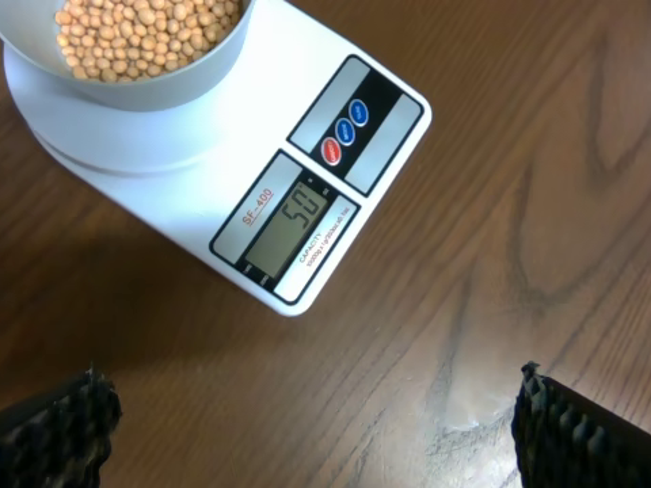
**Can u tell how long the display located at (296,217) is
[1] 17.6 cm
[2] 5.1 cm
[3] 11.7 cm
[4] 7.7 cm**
2

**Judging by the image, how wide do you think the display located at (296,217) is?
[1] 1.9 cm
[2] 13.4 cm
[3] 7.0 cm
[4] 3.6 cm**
1

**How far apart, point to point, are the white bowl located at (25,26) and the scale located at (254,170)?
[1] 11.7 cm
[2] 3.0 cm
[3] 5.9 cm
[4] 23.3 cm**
1

